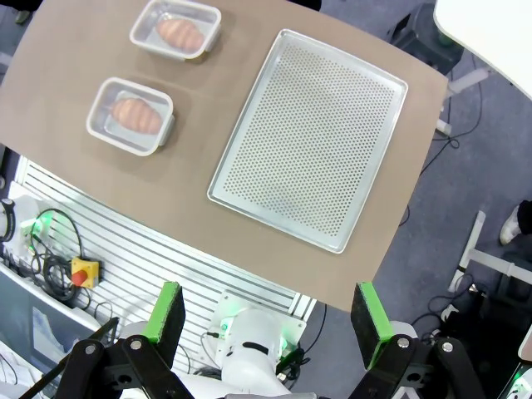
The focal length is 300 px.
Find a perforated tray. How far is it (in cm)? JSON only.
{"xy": [305, 150], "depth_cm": 60.7}
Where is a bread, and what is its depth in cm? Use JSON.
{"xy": [134, 114], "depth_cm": 57.3}
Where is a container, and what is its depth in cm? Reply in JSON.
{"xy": [205, 17], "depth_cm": 56.8}
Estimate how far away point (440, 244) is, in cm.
147.8
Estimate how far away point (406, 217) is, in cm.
147.6
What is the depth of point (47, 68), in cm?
61.3
